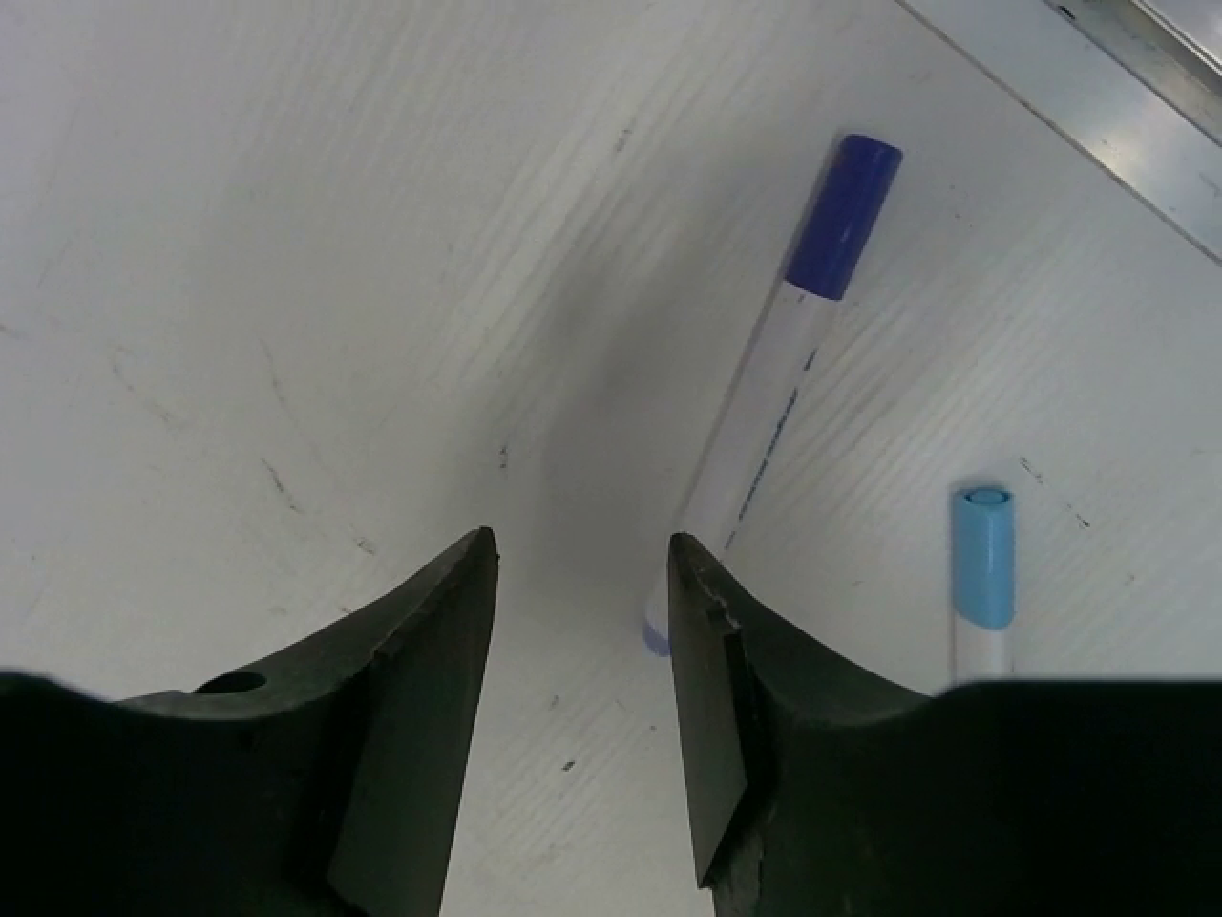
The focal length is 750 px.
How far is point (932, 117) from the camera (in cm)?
14.7
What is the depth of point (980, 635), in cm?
17.8
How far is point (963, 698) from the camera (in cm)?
3.5
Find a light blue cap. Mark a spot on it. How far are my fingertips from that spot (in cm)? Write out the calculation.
Where the fingertips would meet: pixel (579, 553), depth ≈ 14.9 cm
Light blue cap: pixel (982, 511), depth ≈ 16.6 cm
Forward = object depth − fingertip depth = 16.6 − 14.9 = 1.7 cm
Right of the fingertips ≈ 8.9 cm
Down from the fingertips ≈ -0.7 cm
Distance = √(forward² + right² + down²) = √(1.7² + 8.9² + (-0.7)²) = 9.1 cm
